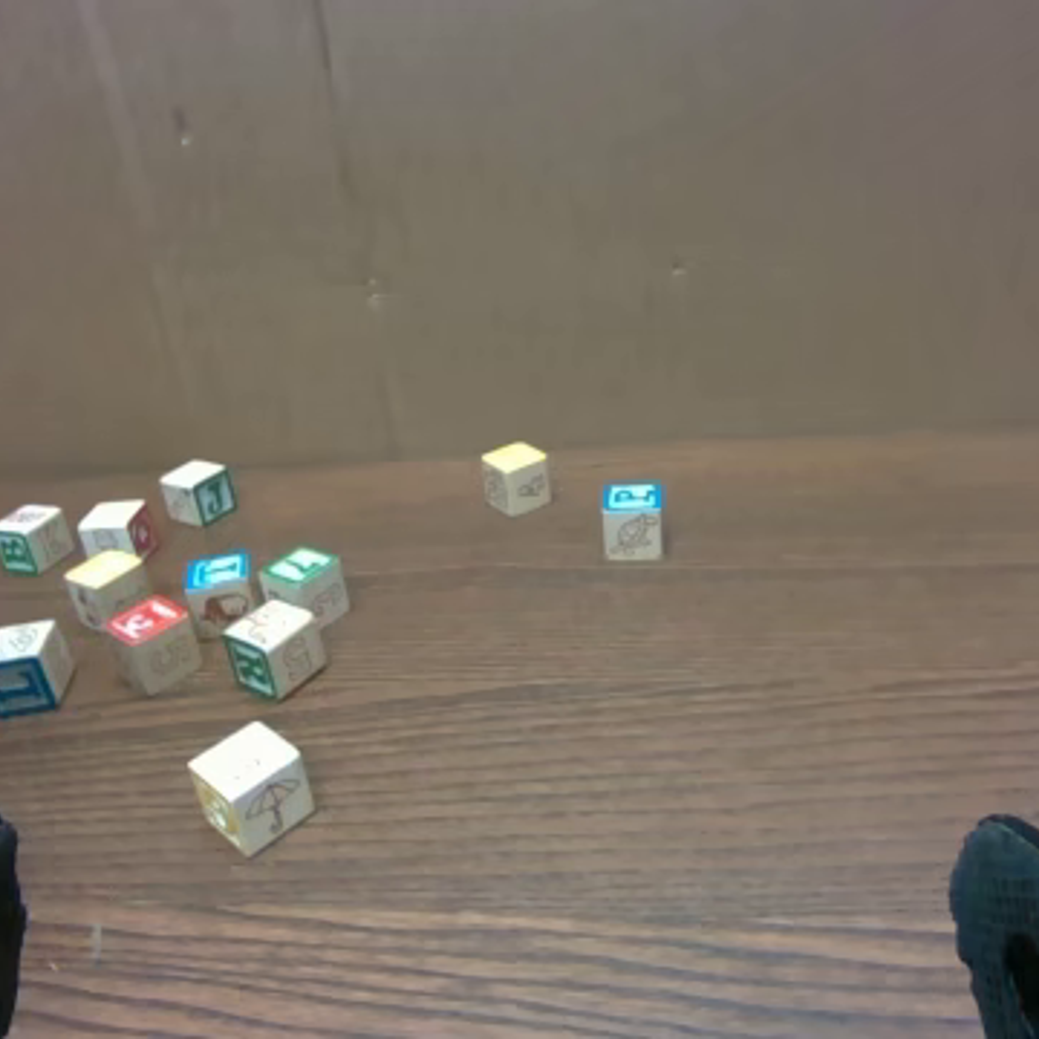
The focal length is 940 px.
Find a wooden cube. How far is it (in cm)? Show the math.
Position in the image: (275, 647)
Edges: (235, 676), (315, 625)
Size in pixels = sqrt((315 - 235)**2 + (676 - 625)**2) = 95 px
Physical size ~ 4.4 cm
Distance from the camera = focal length * physical size / size in pixels = 940 * 4.4 / 95 = 43.5 cm
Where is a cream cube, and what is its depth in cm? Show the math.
Position in the image: (33, 538)
Edges: (1, 558), (62, 520)
Size in pixels = sqrt((62 - 1)**2 + (558 - 520)**2) = 72 px
Physical size ~ 4.3 cm
Distance from the camera = focal length * physical size / size in pixels = 940 * 4.3 / 72 = 56.1 cm
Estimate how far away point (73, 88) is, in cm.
56.9
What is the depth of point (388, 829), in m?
0.341
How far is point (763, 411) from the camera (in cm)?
60.7
